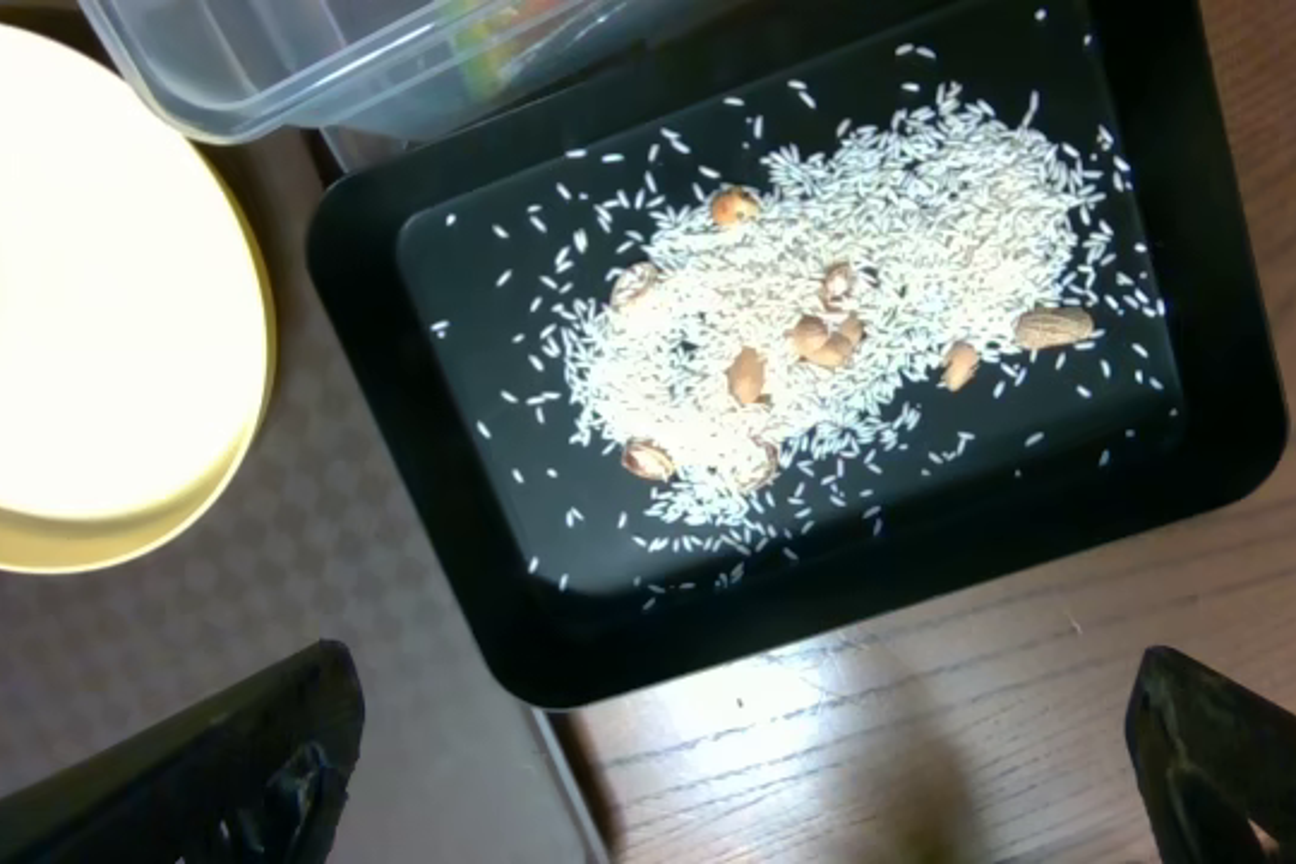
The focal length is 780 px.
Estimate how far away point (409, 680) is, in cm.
30.9
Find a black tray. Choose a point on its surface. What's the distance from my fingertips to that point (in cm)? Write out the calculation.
Where the fingertips would meet: at (732, 714), depth: about 9.5 cm
Black tray: at (409, 250), depth: about 27.5 cm
Forward = object depth - fingertip depth = 27.5 - 9.5 = 18.0 cm
Right of the fingertips: about -11.5 cm
Down from the fingertips: about -9.8 cm
Total distance = sqrt(forward^2 + right^2 + down^2) = sqrt(18.0^2 + (-11.5)^2 + (-9.8)^2) = 23.5 cm
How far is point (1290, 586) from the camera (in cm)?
29.6
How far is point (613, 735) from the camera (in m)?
0.316
